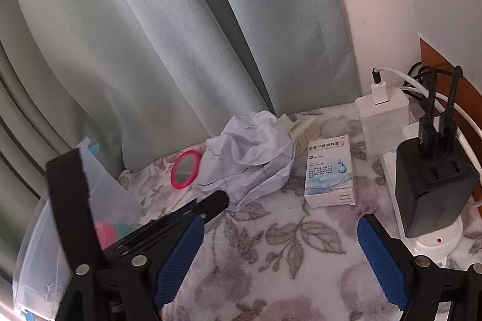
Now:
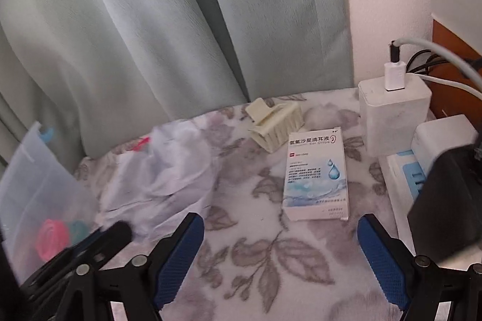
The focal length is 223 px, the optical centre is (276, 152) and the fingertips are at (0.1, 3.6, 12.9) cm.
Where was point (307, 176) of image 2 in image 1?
[322, 172]
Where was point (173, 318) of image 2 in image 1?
[215, 292]
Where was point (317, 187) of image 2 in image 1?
[330, 179]
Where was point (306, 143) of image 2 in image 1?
[321, 148]
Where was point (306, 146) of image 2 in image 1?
[321, 150]
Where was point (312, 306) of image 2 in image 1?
[328, 271]
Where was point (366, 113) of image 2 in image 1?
[361, 122]
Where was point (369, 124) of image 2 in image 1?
[364, 131]
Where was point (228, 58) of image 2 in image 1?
[257, 85]
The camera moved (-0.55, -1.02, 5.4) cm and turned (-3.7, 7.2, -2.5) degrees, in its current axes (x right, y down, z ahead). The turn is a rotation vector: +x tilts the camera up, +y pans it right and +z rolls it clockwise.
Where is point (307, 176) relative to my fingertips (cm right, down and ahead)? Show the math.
Same point in image 1: (322, 172)
Lens distortion: small
Without the rotation = (322, 172) rotated by (3.7, -7.2, 2.5) degrees = (293, 159)
Shift in y = 159 - 176 = -17 px
Pixels from centre = 159 - 152 = 7 px
Depth = (focal length · move down - pixels from centre · move ahead) / shift = (223 · (-1.02) - 7 · 5.4) / (-17) = (-227.46 - 37.8) / (-17) = -265.26 / (-17) = 15.6 cm
Right of the camera = (x - centre x) · depth / focal length = (307 - 276) · 15.6 / 223 = 2.2 cm
Down from the camera = (y - centre y) · depth / focal length = (176 - 152) · 15.6 / 223 = 1.7 cm
From the fingertips = (right, down, depth) - fingertips = (2.2, 1.7, 15.6) - (0.1, 3.6, 12.9) = (2.1, -1.9, 2.7) cm
Between the fingers? no
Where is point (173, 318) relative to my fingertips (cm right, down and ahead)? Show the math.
Same point in image 1: (215, 292)
Lens distortion: too large to triangulate
Depth by eye ≈ 12.8 cm
Right of the camera ≈ -8.4 cm
Down from the camera ≈ 13.5 cm
From the fingertips = (right, down, depth) - fingertips = (-8.4, 13.5, 12.8) - (0.1, 3.6, 12.9) = (-8.5, 9.9, -0.1) cm
Between the fingers? no
